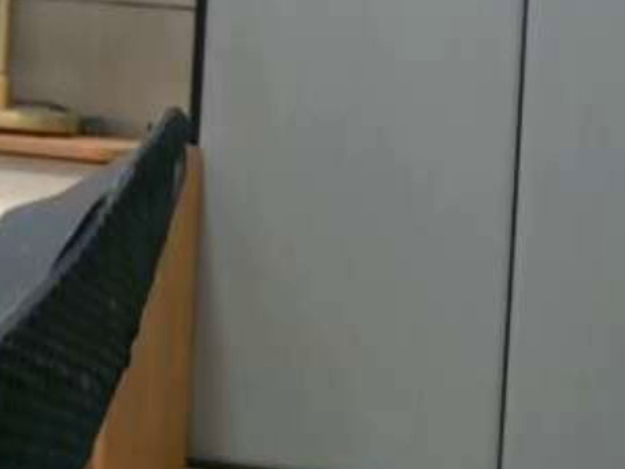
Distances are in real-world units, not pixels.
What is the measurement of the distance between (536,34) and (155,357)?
71.3cm

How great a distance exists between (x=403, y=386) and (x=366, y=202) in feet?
0.798

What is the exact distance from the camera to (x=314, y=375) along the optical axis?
1.187 metres

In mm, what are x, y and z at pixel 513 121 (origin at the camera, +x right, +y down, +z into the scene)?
(331, -139, 1065)

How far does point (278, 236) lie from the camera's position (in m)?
1.186

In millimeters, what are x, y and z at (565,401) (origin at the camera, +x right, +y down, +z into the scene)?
(420, 210, 1077)

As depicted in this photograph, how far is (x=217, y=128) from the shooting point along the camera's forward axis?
1.201 m

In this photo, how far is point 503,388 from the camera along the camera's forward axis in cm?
110.5

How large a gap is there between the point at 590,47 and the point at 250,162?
596mm

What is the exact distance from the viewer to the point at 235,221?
1.205 metres

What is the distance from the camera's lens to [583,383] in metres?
1.067

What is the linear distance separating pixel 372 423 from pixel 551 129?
48.3 cm

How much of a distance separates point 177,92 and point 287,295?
32.8 cm

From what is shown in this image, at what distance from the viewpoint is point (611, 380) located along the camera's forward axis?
1.053m

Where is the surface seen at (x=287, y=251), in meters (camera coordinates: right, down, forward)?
(-0.040, 0.021, 1.184)

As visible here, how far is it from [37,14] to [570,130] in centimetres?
95.1

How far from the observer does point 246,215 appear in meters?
1.199

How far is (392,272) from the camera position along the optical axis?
3.733ft
